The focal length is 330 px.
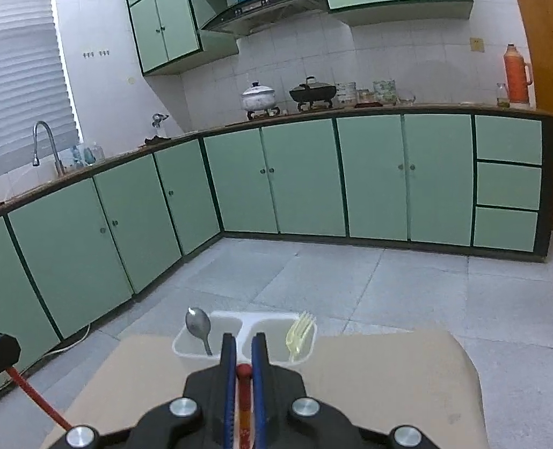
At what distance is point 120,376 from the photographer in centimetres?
44.5

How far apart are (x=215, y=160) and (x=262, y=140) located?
1.325 feet

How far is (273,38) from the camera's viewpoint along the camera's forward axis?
214.2cm

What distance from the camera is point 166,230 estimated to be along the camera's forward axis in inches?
74.15

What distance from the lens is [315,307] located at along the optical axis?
4.620ft

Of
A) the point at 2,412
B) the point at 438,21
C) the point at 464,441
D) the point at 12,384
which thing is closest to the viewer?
the point at 464,441

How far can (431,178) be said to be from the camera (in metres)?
1.538

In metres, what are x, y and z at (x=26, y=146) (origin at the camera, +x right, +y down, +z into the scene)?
(-1.485, -0.534, 1.538)

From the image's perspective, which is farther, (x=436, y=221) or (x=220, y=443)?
(x=436, y=221)

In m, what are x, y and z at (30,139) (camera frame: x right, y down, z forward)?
(-1.471, -0.581, 1.560)

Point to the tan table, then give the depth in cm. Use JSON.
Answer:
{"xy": [403, 385], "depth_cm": 36.5}

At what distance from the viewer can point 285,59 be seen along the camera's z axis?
2171mm

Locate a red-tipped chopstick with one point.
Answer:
(243,428)

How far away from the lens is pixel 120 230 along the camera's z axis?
158.1 cm

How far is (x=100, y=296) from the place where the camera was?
147.7 cm

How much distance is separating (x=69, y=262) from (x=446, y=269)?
1.849 m

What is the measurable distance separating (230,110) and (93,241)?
159.5 cm

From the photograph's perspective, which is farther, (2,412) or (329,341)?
(2,412)

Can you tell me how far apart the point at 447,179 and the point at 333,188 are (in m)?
0.643
